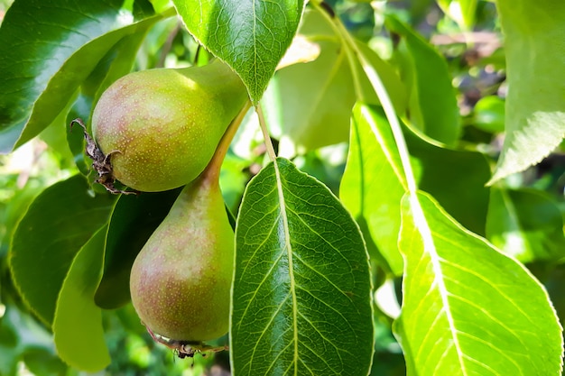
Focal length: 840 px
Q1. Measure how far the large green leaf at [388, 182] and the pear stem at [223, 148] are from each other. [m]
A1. Roughly 0.060 meters.

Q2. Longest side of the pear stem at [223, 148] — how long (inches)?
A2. I'd put the pear stem at [223, 148] at 1.1 inches.

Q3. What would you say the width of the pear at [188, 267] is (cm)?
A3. Something like 2.8 centimeters.

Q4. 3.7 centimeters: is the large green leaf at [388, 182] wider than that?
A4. yes

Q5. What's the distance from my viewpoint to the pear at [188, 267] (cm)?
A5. That's 23.7 centimeters.

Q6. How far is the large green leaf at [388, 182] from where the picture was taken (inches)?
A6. Maybe 11.2 inches.

